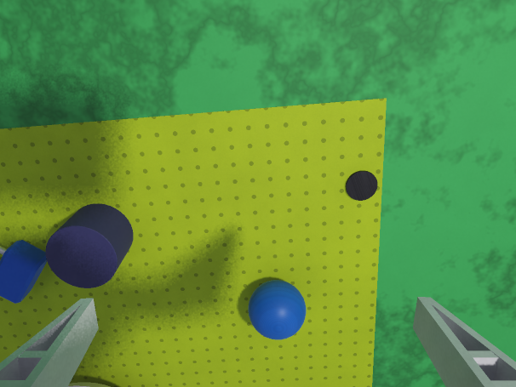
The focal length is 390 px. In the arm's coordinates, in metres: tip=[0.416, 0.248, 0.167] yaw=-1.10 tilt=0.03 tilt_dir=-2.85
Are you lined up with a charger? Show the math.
Charger: at (14, 269)
Going straight down, the gripper lands at: (253, 155)
Offset right in the image ~ -0.162 m
Offset up in the image ~ -0.070 m
Image right, in the arm's axes = (cos(yaw), sin(yaw)) = (cos(-1.10), sin(-1.10)) = (0.454, -0.891)
Image up, in the arm's axes = (-sin(yaw), cos(yaw)) = (0.891, 0.454)
Move = offset right * image right + offset up * image up = -0.162 * (0.454, -0.891) + (-0.070) * (0.891, 0.454) = (-0.136, 0.113) m
Target = tip + move = (0.416, 0.248) + (-0.136, 0.113) = (0.280, 0.361) m
Length of the move = sqrt((-0.136)**2 + 0.113**2) = 0.177 m
Lined up (within 0.02 m)? 0.177 >= 0.02, so no
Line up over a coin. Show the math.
Coin: at (361, 185)
Going straight down, the gripper lands at: (253, 155)
Offset right in the image ~ 0.070 m
Offset up in the image ~ -0.021 m
Image right, in the arm's axes = (cos(yaw), sin(yaw)) = (cos(-1.10), sin(-1.10)) = (0.454, -0.891)
Image up, in the arm's axes = (-sin(yaw), cos(yaw)) = (0.891, 0.454)
Move = offset right * image right + offset up * image up = 0.070 * (0.454, -0.891) + (-0.021) * (0.891, 0.454) = (0.013, -0.072) m
Target = tip + move = (0.416, 0.248) + (0.013, -0.072) = (0.429, 0.176) m
Length of the move = sqrt(0.013**2 + (-0.072)**2) = 0.073 m
Already lined up (within 0.02 m)? 0.073 >= 0.02, so no
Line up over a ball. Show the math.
Ball: at (277, 310)
Going straight down, the gripper lands at: (253, 155)
Offset right in the image ~ 0.014 m
Offset up in the image ~ -0.094 m
Image right, in the arm's axes = (cos(yaw), sin(yaw)) = (cos(-1.10), sin(-1.10)) = (0.454, -0.891)
Image up, in the arm's axes = (-sin(yaw), cos(yaw)) = (0.891, 0.454)
Move = offset right * image right + offset up * image up = 0.014 * (0.454, -0.891) + (-0.094) * (0.891, 0.454) = (-0.077, -0.055) m
Target = tip + move = (0.416, 0.248) + (-0.077, -0.055) = (0.339, 0.193) m
Length of the move = sqrt((-0.077)**2 + (-0.055)**2) = 0.095 m
Already lined up (within 0.02 m)? 0.095 >= 0.02, so no
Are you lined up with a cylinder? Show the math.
Cylinder: at (89, 246)
Going straight down, the gripper lands at: (253, 155)
Offset right in the image ~ -0.100 m
Offset up in the image ~ -0.046 m
Image right, in the arm's axes = (cos(yaw), sin(yaw)) = (cos(-1.10), sin(-1.10)) = (0.454, -0.891)
Image up, in the arm's axes = (-sin(yaw), cos(yaw)) = (0.891, 0.454)
Move = offset right * image right + offset up * image up = -0.100 * (0.454, -0.891) + (-0.046) * (0.891, 0.454) = (-0.086, 0.068) m
Target = tip + move = (0.416, 0.248) + (-0.086, 0.068) = (0.330, 0.316) m
Length of the move = sqrt((-0.086)**2 + 0.068**2) = 0.110 m
Lined up (within 0.02 m)? 0.110 >= 0.02, so no
